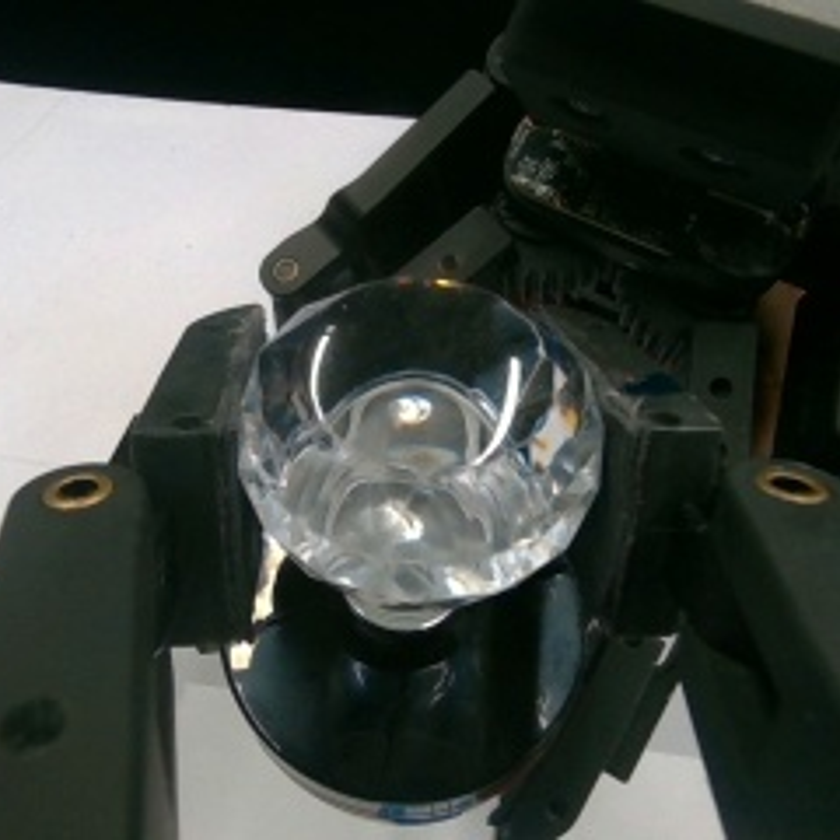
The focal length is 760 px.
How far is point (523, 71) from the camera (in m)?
0.095
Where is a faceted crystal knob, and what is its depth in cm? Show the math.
Position in the image: (414, 344)
Endpoints: (263, 517), (579, 367)
Span in the image = √((579 - 263)² + (517 - 367)²) = 350 px
True span ≈ 3.8 cm
Depth = focal length · true span / span in the image = 760 · 3.8 / 350 = 8.3 cm
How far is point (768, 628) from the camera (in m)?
0.060
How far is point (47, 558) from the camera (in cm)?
6.5
